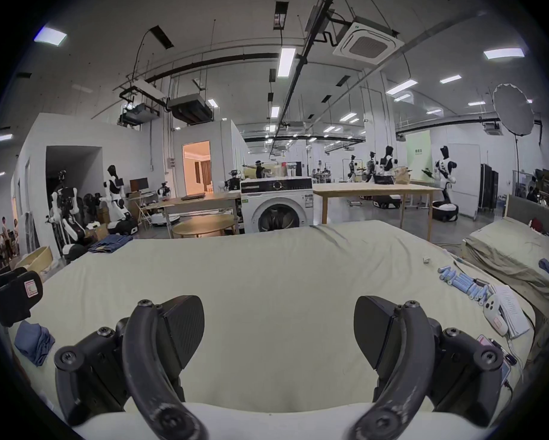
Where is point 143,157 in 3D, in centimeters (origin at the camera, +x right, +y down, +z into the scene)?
(-463.7, -217.1, 456.8)

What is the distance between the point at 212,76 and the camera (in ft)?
16.013

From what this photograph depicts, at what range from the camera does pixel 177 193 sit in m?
5.921

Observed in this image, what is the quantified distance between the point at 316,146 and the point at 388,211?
5.386 meters

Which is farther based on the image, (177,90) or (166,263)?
(177,90)

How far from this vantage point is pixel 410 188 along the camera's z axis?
4.662 feet

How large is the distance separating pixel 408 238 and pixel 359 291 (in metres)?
0.523

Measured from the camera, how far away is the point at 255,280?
1.678 feet

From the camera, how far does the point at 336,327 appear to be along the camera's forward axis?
0.303 m

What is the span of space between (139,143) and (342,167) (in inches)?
328.55

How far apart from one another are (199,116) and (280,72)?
3200 mm

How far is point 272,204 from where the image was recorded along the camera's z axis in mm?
1366

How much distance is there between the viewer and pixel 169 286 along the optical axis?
0.469 metres

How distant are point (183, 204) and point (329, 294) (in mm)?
1425

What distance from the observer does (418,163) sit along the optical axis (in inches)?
136.16

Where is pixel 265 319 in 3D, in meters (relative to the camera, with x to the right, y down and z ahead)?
(-0.023, 0.229, 0.352)

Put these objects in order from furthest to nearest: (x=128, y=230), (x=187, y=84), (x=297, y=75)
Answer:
(x=187, y=84) → (x=297, y=75) → (x=128, y=230)

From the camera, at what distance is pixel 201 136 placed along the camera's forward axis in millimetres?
5550

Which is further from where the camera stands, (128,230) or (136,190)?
(136,190)

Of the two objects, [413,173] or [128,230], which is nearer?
[128,230]

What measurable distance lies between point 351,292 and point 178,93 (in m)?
7.963

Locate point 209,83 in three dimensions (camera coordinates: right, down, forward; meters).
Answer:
(-2.774, -5.745, 5.336)

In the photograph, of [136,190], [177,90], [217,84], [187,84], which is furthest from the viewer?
[217,84]
